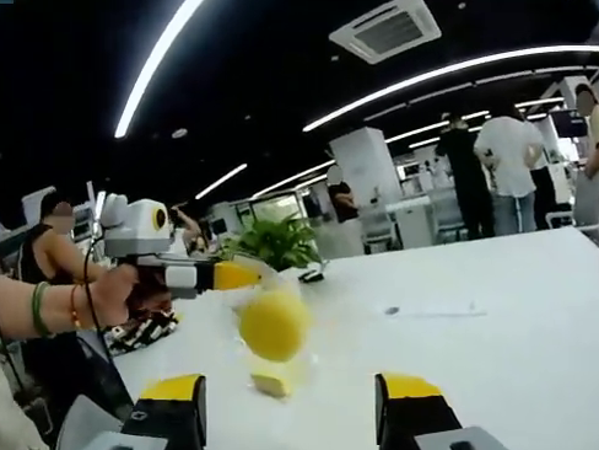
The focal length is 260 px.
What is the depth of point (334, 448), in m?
0.29
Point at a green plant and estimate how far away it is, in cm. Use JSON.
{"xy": [281, 244], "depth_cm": 90.9}
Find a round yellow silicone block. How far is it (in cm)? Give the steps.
Pixel: (273, 322)
Opposite edges: (252, 301), (299, 348)
Apparent size = sqrt((299 - 252)^2 + (348 - 301)^2) = 66 px
Actual size ≈ 7.1 cm
Distance = focal length * actual size / apparent size = 260 * 7.1 / 66 = 28.0 cm
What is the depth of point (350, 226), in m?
3.24
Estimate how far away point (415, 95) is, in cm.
396.7
